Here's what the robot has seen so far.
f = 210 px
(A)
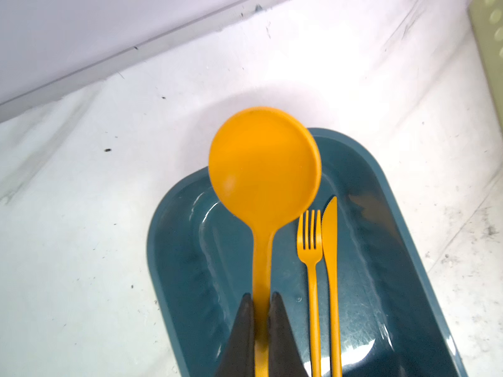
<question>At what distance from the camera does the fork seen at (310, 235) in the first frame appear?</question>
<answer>roughly 19.2 centimetres</answer>
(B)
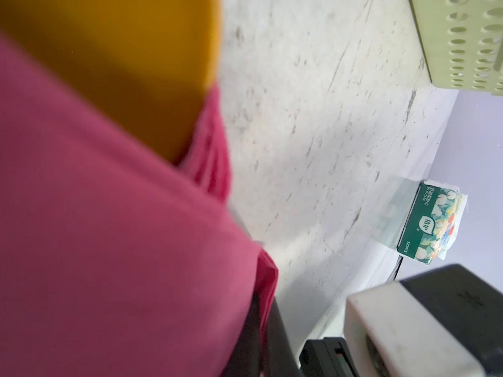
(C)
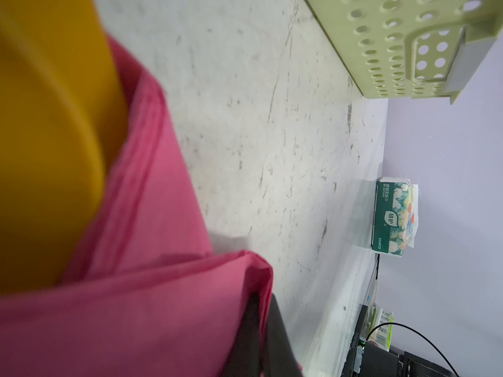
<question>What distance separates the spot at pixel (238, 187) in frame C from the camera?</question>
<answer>roughly 8.2 centimetres</answer>
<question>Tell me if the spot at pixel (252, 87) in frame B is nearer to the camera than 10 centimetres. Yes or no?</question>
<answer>yes</answer>
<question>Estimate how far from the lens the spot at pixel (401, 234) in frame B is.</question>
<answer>roughly 40.8 centimetres</answer>
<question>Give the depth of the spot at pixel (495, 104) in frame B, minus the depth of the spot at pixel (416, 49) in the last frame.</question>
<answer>26.0 centimetres</answer>
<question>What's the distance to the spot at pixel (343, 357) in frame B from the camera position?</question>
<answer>roughly 12.6 centimetres</answer>
